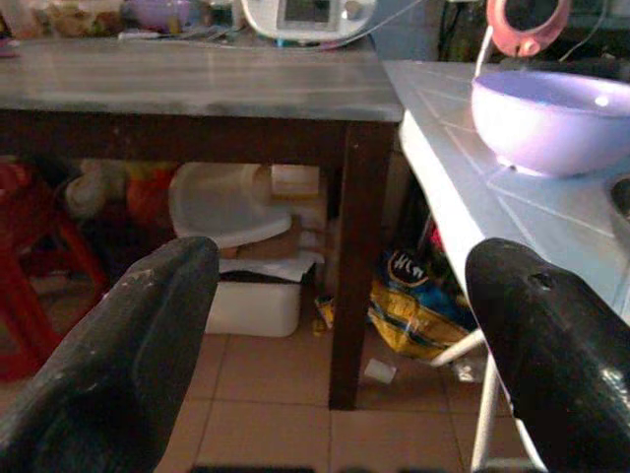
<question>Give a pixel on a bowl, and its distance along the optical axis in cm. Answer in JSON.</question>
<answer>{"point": [551, 112], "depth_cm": 27.7}</answer>
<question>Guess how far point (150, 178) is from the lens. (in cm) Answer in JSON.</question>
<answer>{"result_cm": 108.8}</answer>
